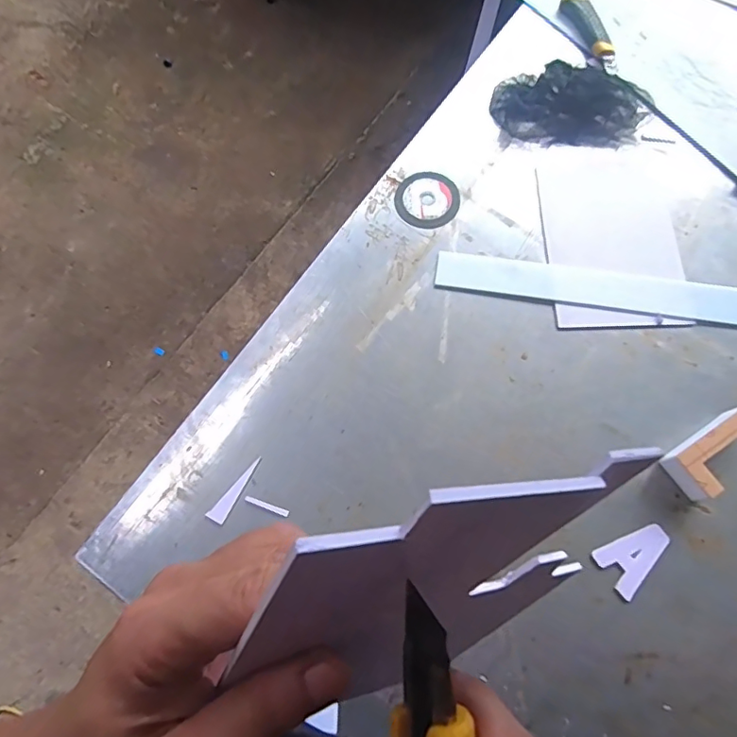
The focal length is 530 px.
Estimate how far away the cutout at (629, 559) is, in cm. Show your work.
Endpoints: (599, 568), (658, 525)
Physical span ~ 8.0 cm
Span in the image = sqrt((658 - 599)**2 + (568 - 525)**2) = 73 px
Depth = focal length * physical span / span in the image = 530 * 8.0 / 73 = 58.1 cm
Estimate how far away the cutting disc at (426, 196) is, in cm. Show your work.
Endpoints: (393, 200), (460, 200)
Physical span ~ 9.2 cm
Span in the image = 460 - 393 = 67 px
Depth = focal length * physical span / span in the image = 530 * 9.2 / 67 = 72.8 cm
